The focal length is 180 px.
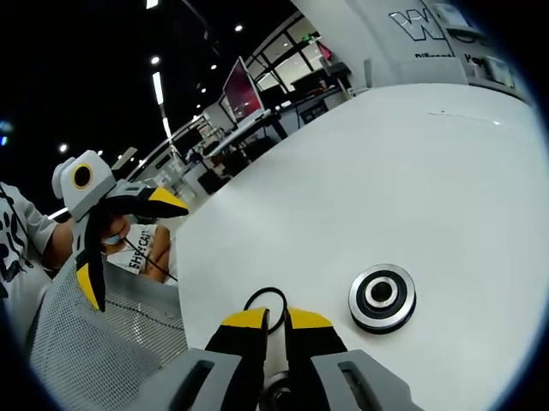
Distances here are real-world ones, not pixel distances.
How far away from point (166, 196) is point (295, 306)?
6.12 inches

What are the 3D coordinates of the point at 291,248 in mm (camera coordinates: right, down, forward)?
(14, 31, 183)

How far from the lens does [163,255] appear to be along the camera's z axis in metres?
0.763

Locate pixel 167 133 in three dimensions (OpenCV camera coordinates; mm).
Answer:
(-3174, -2485, 4128)

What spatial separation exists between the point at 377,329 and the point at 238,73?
76.9 centimetres

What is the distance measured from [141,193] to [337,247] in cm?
20.8

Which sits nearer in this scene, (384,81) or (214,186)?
(384,81)

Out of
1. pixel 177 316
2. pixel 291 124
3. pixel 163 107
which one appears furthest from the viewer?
pixel 163 107

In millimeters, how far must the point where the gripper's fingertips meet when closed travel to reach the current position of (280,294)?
20

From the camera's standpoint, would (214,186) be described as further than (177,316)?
Yes

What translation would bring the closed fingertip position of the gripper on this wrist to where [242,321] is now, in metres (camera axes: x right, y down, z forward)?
(-0.022, -0.007, -0.042)

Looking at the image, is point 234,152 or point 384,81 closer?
point 384,81

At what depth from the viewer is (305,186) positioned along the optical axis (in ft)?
0.866

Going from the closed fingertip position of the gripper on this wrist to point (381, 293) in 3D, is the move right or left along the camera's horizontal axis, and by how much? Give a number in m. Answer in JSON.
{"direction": "right", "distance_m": 0.056}

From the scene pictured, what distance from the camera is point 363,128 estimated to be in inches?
13.07

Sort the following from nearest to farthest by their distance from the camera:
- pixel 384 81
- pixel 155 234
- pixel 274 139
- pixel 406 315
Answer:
1. pixel 406 315
2. pixel 155 234
3. pixel 384 81
4. pixel 274 139

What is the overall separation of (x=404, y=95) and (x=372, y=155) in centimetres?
50.1

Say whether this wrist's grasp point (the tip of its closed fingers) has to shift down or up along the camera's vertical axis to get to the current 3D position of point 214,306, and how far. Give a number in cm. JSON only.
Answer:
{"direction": "down", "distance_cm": 3.5}

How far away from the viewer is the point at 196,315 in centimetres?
17.6

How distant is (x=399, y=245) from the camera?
0.118 meters

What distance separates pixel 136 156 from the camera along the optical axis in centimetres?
391.3

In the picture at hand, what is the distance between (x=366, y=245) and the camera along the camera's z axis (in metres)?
0.137

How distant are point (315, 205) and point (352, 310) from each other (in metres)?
0.143

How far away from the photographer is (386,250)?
12.3 centimetres

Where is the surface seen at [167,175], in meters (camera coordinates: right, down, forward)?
(-3.031, -1.206, 4.261)

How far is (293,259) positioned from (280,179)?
196 mm

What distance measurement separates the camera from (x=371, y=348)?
0.078 meters
